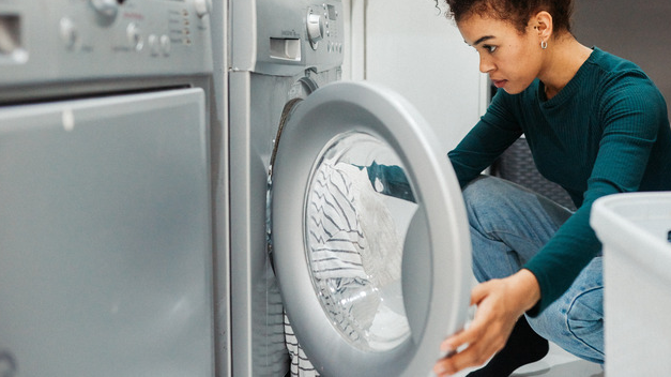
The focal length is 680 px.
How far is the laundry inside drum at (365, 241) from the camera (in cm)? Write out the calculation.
Opposite edges: (358, 134), (358, 345)
Actual size ≈ 35.4 cm
Apparent size = 345 - 134 = 211 px
Depth = focal length × actual size / apparent size = 680 × 35.4 / 211 = 114.1 cm
